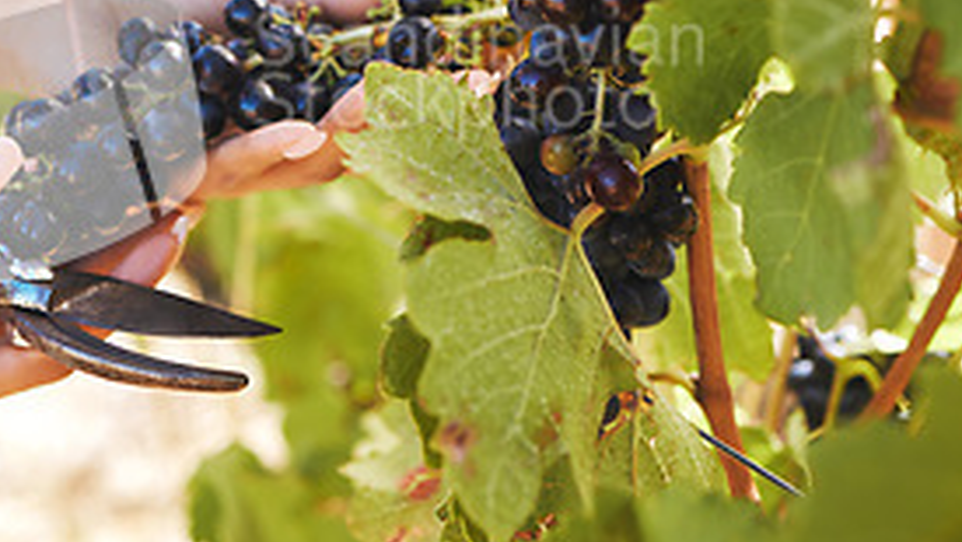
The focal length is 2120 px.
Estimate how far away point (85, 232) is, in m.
0.59
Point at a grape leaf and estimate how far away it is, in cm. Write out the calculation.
Position in the image: (491, 302)
Endpoints: (418, 75), (536, 508)
Size in pixels = sqrt((536 - 418)**2 + (508 - 75)**2) = 449 px
Physical size ~ 10.0 cm
Distance from the camera = focal length * physical size / size in pixels = 2120 * 10.0 / 449 = 47.2 cm
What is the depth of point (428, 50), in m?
0.57
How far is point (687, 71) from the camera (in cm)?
45.6
